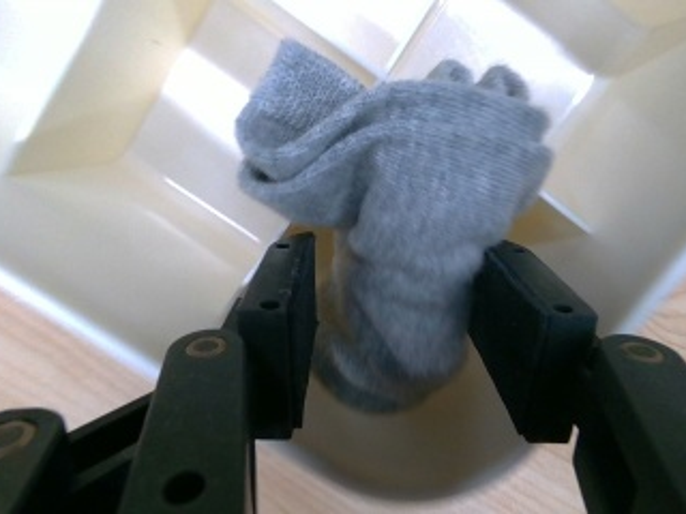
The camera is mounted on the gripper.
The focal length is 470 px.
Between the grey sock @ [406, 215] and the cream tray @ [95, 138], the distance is ninety-three millimetres.
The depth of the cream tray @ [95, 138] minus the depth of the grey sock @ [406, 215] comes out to forty-five millimetres.
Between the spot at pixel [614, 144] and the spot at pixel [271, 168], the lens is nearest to the spot at pixel [271, 168].
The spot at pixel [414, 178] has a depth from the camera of eighty millimetres.
